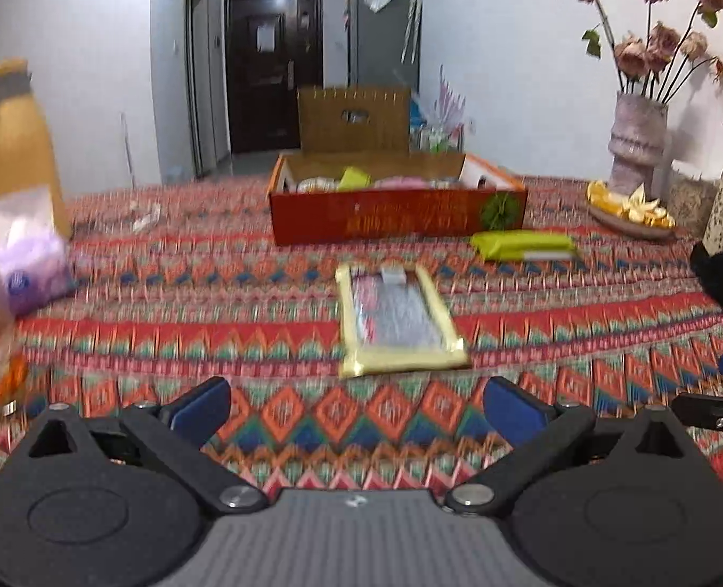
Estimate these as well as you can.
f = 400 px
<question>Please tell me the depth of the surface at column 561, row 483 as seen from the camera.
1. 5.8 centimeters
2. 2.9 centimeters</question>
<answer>1</answer>
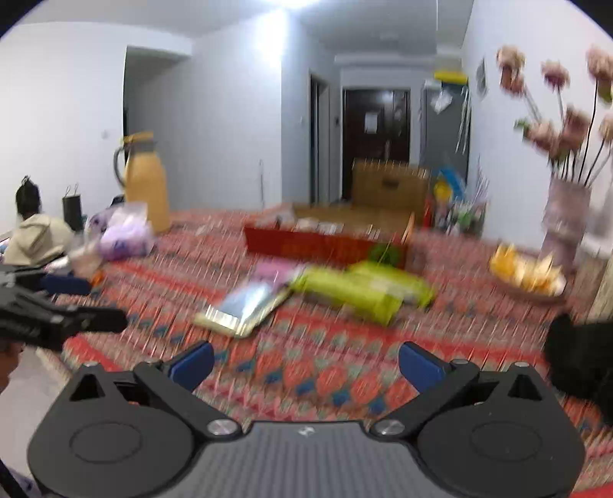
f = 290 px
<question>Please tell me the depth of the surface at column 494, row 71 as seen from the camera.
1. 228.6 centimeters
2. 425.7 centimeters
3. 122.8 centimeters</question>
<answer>3</answer>
